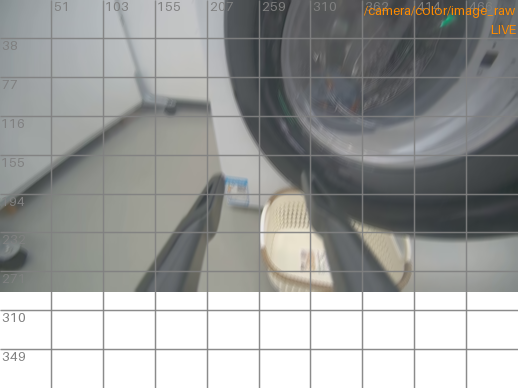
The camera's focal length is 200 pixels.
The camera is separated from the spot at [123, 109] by 968 mm.
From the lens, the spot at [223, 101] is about 392 mm away.
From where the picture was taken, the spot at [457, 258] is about 561 mm away.
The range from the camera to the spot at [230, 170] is 495 mm.
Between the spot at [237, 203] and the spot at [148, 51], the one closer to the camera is the spot at [237, 203].
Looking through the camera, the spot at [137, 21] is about 861 mm away.
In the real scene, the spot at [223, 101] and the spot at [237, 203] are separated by 289 mm, point to point.
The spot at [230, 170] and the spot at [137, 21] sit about 884 mm from each other.
